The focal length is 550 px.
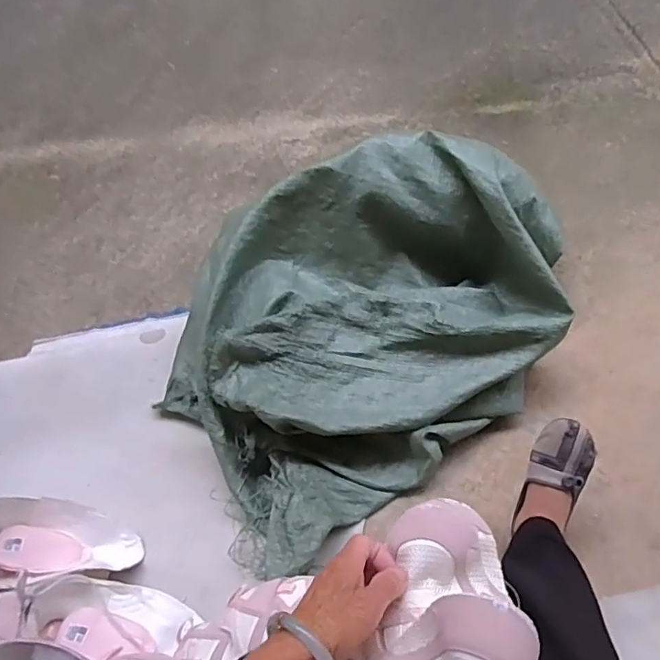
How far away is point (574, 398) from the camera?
0.937 m

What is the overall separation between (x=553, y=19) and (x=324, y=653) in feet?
7.445

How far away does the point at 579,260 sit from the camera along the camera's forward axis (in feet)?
3.771

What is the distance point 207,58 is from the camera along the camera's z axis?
6.918ft

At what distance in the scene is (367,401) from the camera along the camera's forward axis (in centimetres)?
88.4

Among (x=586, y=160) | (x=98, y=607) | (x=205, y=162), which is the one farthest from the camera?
(x=205, y=162)

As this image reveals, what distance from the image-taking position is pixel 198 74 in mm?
2044

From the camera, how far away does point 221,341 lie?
891 millimetres

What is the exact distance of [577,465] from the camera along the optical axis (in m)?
0.686

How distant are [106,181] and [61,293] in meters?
0.487

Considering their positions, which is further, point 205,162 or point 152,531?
point 205,162

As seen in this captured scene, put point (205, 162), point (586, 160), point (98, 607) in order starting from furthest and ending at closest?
point (205, 162), point (586, 160), point (98, 607)

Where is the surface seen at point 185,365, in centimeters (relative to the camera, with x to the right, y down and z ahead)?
(-26.5, 7.3, 106.1)

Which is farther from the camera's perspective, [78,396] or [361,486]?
[78,396]

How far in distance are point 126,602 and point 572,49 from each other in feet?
6.562

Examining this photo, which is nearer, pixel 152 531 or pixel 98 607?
pixel 98 607

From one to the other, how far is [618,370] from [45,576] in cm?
99.2

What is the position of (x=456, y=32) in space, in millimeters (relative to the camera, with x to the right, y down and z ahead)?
(456, -1030, 2027)

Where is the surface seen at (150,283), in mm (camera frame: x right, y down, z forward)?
(-422, -103, 1399)

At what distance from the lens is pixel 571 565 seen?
0.630 metres

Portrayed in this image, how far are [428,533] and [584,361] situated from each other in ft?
2.235

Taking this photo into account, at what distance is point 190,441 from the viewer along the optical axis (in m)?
1.044

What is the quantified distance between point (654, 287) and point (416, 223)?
1.805ft
